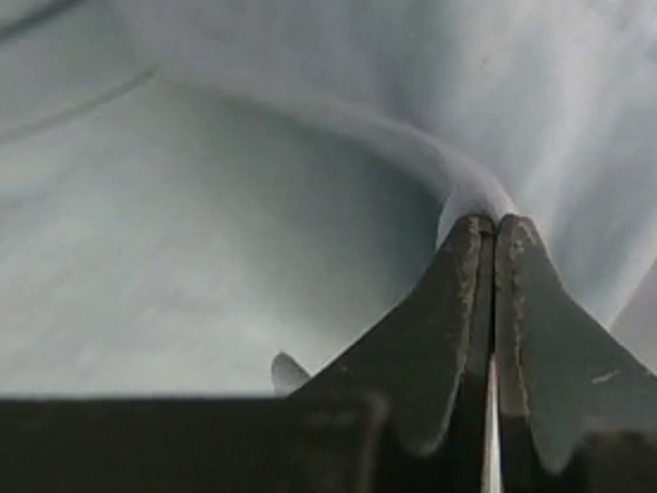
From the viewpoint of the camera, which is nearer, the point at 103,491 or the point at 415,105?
the point at 103,491

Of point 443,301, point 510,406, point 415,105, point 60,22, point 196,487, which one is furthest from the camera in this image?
point 415,105

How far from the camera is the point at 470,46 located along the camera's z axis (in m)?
0.21

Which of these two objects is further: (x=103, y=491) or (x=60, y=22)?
(x=60, y=22)

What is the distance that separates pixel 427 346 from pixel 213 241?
14.4 cm

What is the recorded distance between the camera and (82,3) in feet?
0.63

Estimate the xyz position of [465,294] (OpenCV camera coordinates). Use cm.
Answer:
(1.6, 0.5, 10.8)

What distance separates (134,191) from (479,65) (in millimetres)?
84

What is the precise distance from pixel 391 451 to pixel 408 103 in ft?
0.60

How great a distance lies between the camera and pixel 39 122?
201 millimetres

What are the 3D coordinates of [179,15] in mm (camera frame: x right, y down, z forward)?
(-31, -48, 196)

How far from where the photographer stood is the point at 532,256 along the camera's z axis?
0.12m

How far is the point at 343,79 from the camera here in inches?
8.39

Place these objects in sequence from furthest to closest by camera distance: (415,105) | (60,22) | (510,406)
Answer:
(415,105), (60,22), (510,406)

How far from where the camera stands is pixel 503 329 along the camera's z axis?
0.10m

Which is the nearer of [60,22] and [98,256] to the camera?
[60,22]

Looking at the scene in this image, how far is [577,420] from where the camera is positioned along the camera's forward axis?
7.2 centimetres

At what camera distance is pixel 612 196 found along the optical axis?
264 mm

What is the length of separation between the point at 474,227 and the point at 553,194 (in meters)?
0.13

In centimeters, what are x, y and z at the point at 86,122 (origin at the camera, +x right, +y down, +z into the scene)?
(-5.0, -2.7, 20.5)

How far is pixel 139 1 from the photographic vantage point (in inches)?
7.61

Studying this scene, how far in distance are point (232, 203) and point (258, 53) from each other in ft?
0.13

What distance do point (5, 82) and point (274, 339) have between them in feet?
0.32
